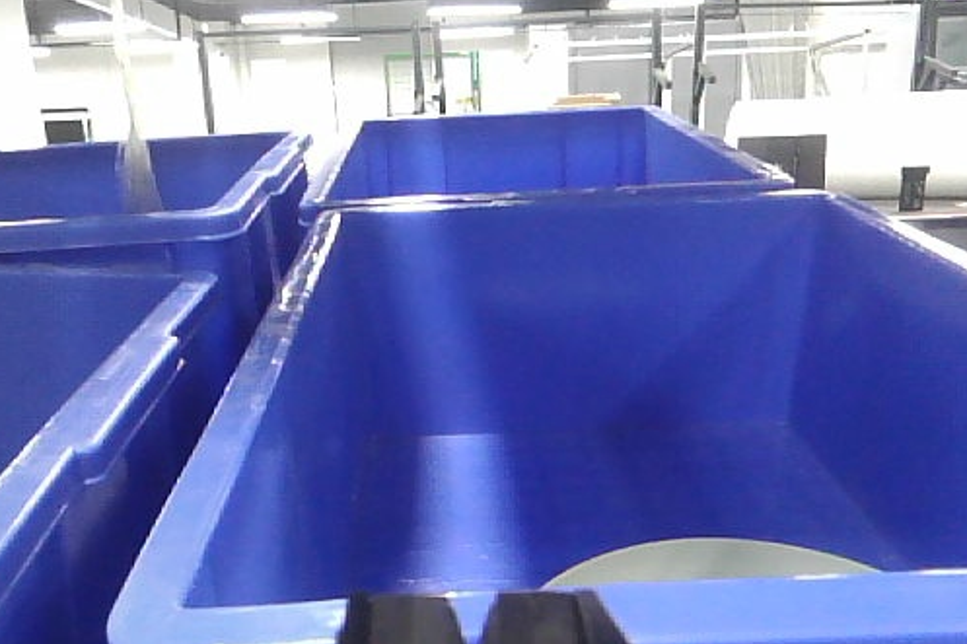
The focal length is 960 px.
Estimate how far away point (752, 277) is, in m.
0.66
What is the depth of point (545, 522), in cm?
56.8
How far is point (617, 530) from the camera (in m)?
0.56
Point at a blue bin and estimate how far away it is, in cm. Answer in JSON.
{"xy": [625, 148], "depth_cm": 103.8}
